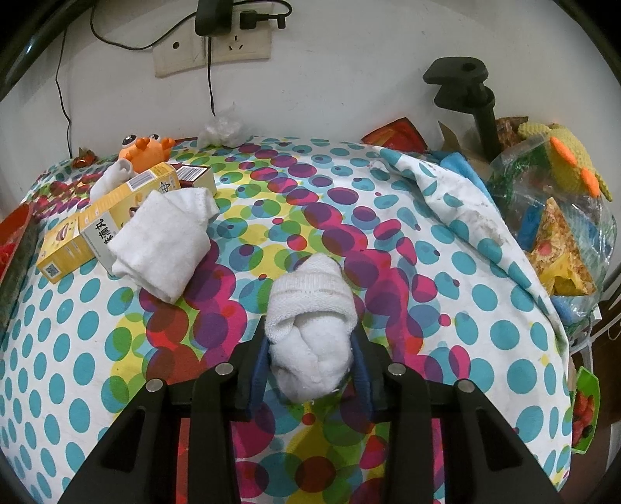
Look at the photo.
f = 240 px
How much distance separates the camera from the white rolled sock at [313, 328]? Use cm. 10.0
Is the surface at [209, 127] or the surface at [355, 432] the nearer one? surface at [355, 432]
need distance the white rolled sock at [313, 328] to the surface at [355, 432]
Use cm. 5.8
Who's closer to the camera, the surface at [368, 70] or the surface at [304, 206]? surface at [304, 206]
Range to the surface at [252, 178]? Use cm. 22.5
